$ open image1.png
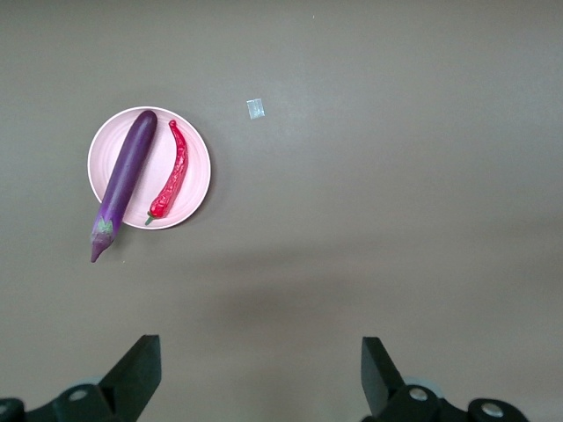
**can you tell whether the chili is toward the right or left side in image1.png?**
left

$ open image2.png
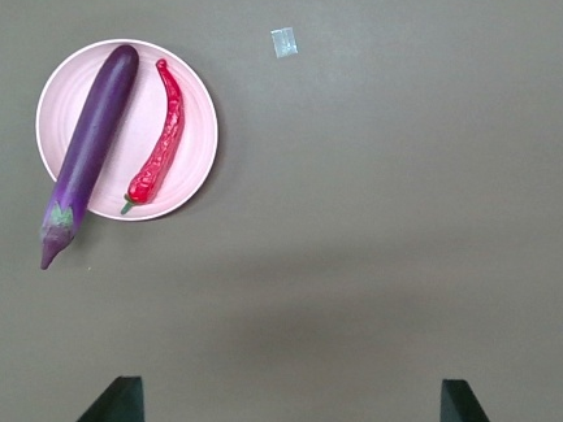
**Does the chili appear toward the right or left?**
left

